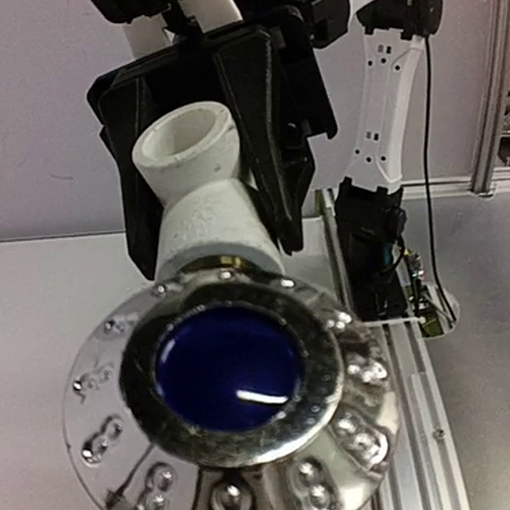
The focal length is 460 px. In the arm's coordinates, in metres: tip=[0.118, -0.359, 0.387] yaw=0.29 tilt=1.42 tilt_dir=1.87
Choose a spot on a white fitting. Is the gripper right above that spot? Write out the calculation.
White fitting: pixel (188, 153)
Where the gripper would land: (240, 454)
Gap right in the image ≈ -0.012 m
Gap up in the image ≈ 0.071 m
Image right, in the arm's axes = (cos(yaw), sin(yaw)) = (cos(0.29), sin(0.29)) = (0.958, 0.286)
Image up, in the arm's axes = (-sin(yaw), cos(yaw)) = (-0.286, 0.958)
Move = gap right · image right + gap up · image up = -0.012 · (0.958, 0.286) + 0.071 · (-0.286, 0.958) = (-0.032, 0.065) m
New position = tip + move = (0.118, -0.359) + (-0.032, 0.065) = (0.086, -0.294) m
Length of the move = √((-0.032)² + 0.065²) = 0.072 m
Lined up (within 0.02 m)? 0.072 ≥ 0.02, so no
